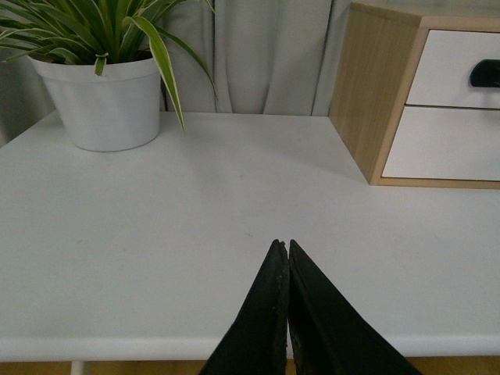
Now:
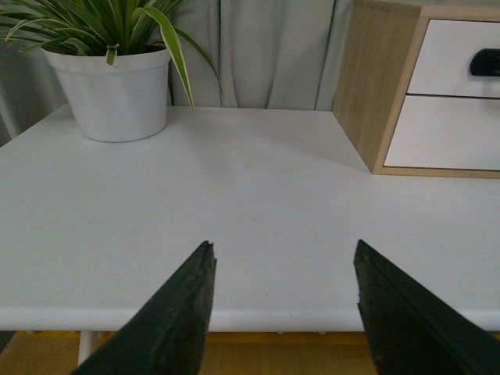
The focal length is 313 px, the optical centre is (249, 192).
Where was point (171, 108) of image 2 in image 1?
[164, 115]
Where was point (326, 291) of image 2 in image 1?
hidden
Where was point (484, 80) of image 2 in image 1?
[484, 91]
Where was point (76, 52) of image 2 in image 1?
[64, 61]
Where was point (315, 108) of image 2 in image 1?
[311, 114]
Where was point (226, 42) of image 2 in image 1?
[221, 47]
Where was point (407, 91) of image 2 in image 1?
[406, 101]
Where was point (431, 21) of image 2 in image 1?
[431, 31]
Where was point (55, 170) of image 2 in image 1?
[43, 183]
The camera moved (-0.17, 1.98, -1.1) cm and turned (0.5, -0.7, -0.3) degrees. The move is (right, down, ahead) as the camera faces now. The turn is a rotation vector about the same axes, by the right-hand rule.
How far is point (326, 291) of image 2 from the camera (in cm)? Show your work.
In image 1: hidden, so can't triangulate
Depth by eye ≈ 26.8 cm
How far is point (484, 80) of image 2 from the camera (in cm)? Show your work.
In image 1: (484, 91)
Lens distortion: small
Without the rotation = (484, 91) rotated by (-0.5, 0.7, 0.3) degrees = (490, 94)
Shift in y = 94 - 80 = 14 px
Pixels from centre = 94 - 192 = -98 px
Depth = (focal length · move down - pixels from centre · move ahead) / shift = (313 · 1.98 - (-98) · (-1.1)) / 14 = (619.74 - 107.8) / 14 = 511.94 / 14 = 36.6 cm
